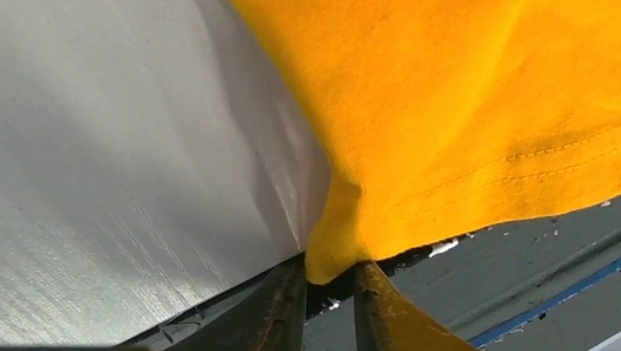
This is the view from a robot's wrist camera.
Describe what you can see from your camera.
A yellow-orange piece of fabric with a stitched hem lies over a pale, shiny surface and a scuffed dark grey edge, with the dark tips of a gripper at its corner.

distance camera the surface at (351, 194)
A rough figure will do. Reply in plain English.
In camera coordinates, the surface at (351, 194) has a depth of 13 centimeters.

Which is closer to the camera if you compare the shirt at (491, 52) and the surface at (590, 102)? Reply in plain English.
Of the two, the shirt at (491, 52) and the surface at (590, 102), the one nearest the camera is the shirt at (491, 52).

Need to know how much deeper the surface at (618, 221) is than the surface at (528, 209). A rough figure will do. Reply in plain English.
The surface at (618, 221) is farther from the camera than the surface at (528, 209) by 4 centimeters.

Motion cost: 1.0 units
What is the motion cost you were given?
The motion cost is 1.0 units.

what is distance of the surface at (55, 109) to the camera
A rough figure will do. Reply in plain English.
Looking through the camera, the surface at (55, 109) is about 10 centimeters away.

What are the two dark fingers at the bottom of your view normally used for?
Gripping and holding things

